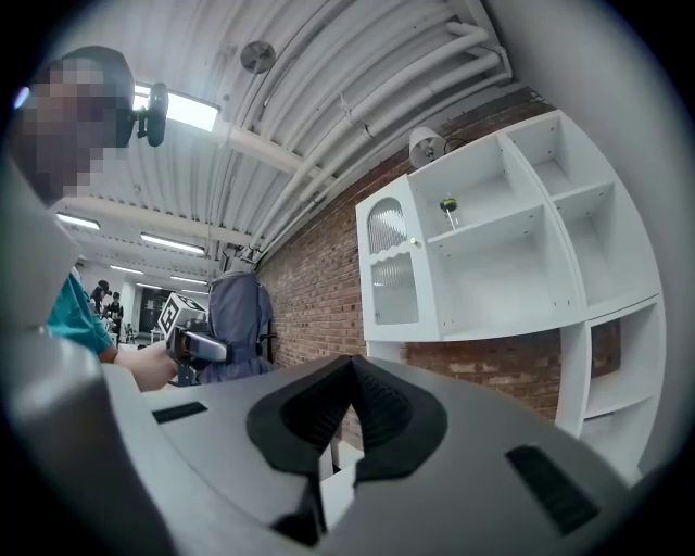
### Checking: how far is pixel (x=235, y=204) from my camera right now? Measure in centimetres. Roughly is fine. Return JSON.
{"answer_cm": 195}

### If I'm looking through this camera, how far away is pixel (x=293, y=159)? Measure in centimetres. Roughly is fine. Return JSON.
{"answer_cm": 136}

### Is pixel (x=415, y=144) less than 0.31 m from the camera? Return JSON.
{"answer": false}

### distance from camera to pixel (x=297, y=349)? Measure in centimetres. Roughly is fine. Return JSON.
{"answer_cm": 165}

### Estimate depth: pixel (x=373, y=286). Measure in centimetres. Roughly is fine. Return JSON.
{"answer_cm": 64}

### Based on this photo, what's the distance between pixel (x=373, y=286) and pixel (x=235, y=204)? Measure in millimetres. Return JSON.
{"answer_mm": 2433}

